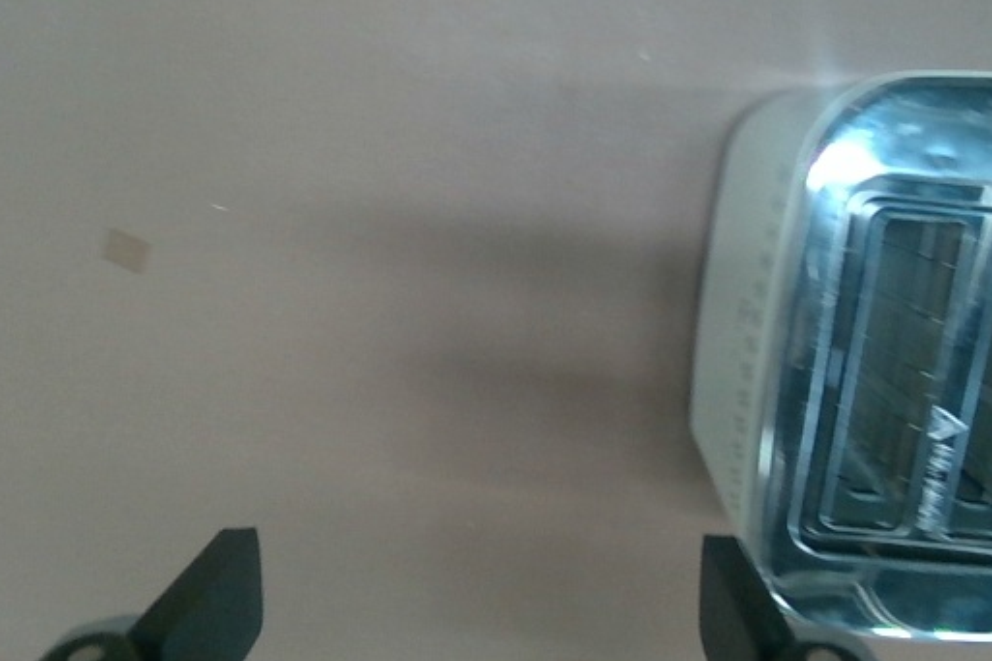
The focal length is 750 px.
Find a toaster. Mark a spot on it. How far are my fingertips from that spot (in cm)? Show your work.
Where the fingertips would meet: pixel (487, 551), depth ≈ 16.4 cm
Toaster: pixel (921, 362), depth ≈ 32.7 cm
Forward = object depth - fingertip depth = 32.7 - 16.4 = 16.3 cm
Right of the fingertips ≈ 18.0 cm
Down from the fingertips ≈ -2.3 cm
Total distance = √(forward² + right² + down²) = √(16.3² + 18.0² + (-2.3)²) = 24.4 cm
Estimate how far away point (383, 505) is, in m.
0.530
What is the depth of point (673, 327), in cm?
49.8
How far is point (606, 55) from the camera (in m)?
0.466
